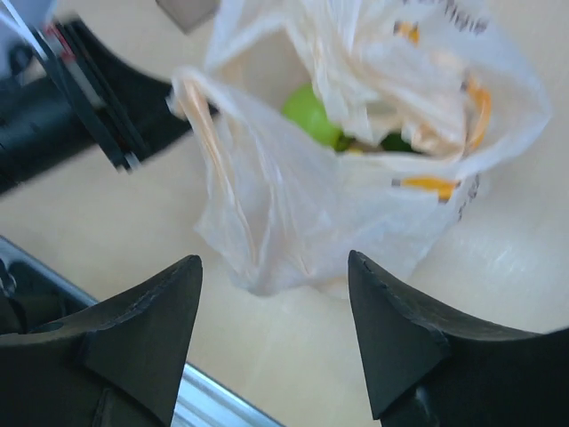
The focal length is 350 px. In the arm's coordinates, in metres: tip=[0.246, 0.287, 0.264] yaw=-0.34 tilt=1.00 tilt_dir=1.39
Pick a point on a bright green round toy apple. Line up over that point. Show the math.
Bright green round toy apple: at (303, 108)
Going straight down, the gripper lands at: (337, 255)
Offset right in the image ≈ -0.022 m
Offset up in the image ≈ 0.144 m
Image right, in the arm's axes = (cos(yaw), sin(yaw)) = (cos(-0.34), sin(-0.34)) = (0.943, -0.333)
Image up, in the arm's axes = (-sin(yaw), cos(yaw)) = (0.333, 0.943)
Move = offset right · image right + offset up · image up = -0.022 · (0.943, -0.333) + 0.144 · (0.333, 0.943) = (0.027, 0.143) m
Target = tip + move = (0.246, 0.287) + (0.027, 0.143) = (0.273, 0.430) m
Distance to move = √(0.027² + 0.143²) = 0.146 m
Lined up before moving (within 0.02 m)? 0.146 ≥ 0.02, so no
